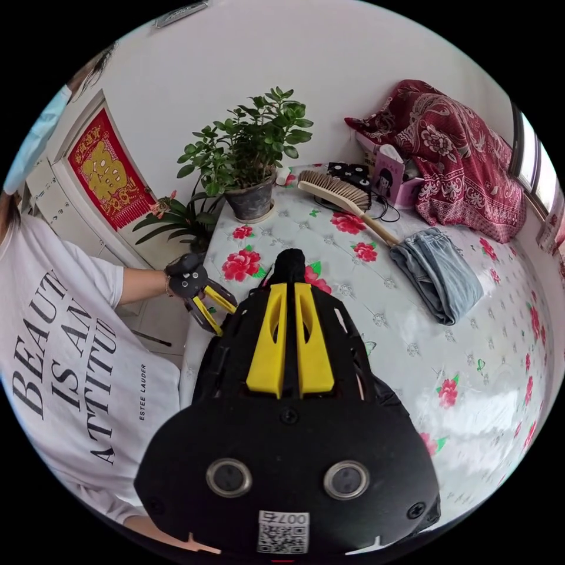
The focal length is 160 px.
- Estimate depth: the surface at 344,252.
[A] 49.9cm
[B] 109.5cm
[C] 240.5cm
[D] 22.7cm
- A
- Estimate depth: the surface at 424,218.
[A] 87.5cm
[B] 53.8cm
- B
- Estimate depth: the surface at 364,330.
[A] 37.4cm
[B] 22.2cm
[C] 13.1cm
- A
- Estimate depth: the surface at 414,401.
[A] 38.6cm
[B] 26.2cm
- B
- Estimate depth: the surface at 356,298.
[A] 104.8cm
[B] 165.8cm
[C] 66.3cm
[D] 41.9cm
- D
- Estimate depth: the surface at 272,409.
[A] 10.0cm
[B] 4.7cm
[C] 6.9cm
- B
